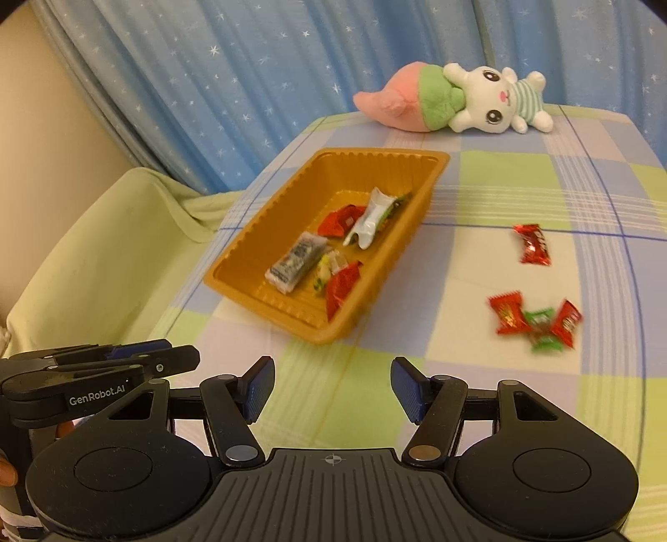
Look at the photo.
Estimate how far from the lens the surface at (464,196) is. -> 0.372m.
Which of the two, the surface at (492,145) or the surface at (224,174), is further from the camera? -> The surface at (224,174).
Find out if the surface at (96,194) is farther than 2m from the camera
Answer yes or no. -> No.
